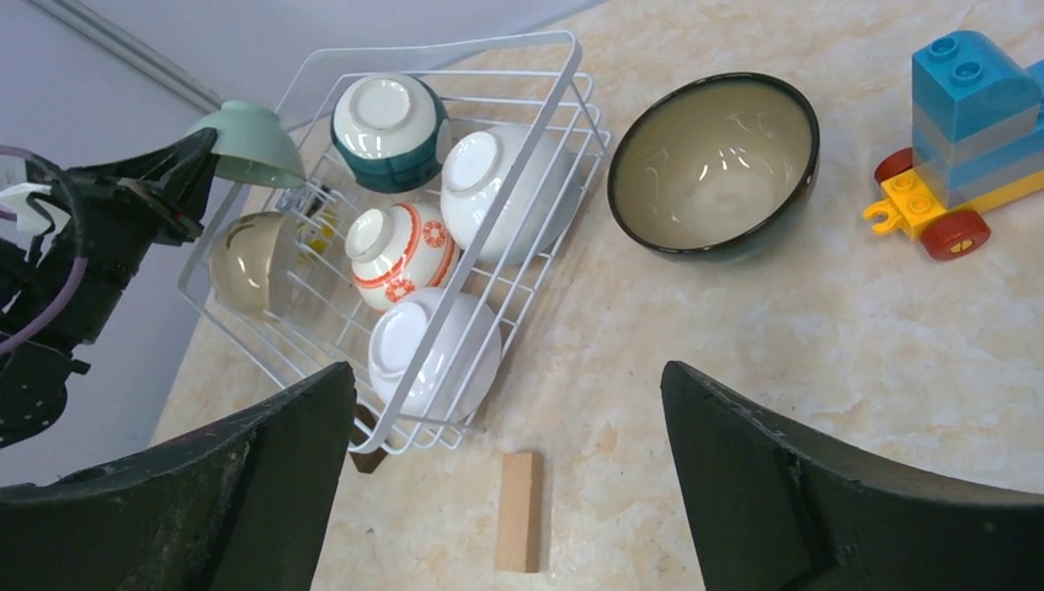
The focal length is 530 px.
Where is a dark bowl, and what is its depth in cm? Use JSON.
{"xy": [714, 160], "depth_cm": 36.0}
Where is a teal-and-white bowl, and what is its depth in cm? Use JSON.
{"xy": [388, 131], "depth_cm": 46.5}
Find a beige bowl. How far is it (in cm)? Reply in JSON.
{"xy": [250, 259], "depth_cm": 49.2}
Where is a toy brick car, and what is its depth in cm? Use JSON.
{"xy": [959, 136], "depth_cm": 22.1}
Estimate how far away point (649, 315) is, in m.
0.371
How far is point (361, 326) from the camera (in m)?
0.542
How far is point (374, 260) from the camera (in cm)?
44.4
